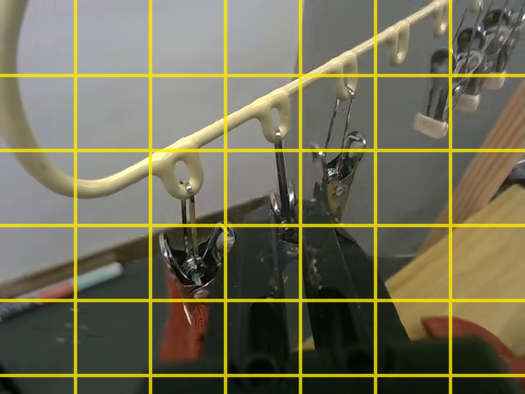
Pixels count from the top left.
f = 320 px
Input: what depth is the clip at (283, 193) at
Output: 111 millimeters
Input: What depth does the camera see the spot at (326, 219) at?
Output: 86 millimeters
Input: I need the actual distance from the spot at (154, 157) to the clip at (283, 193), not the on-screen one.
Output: 44 millimeters
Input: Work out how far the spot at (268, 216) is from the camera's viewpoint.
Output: 93 millimeters
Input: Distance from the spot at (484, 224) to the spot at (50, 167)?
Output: 490 millimeters
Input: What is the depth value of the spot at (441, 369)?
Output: 46 millimeters
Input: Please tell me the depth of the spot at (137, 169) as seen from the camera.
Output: 97 millimeters
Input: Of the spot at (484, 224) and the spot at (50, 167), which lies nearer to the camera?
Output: the spot at (50, 167)
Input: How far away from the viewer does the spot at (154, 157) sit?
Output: 95 millimeters
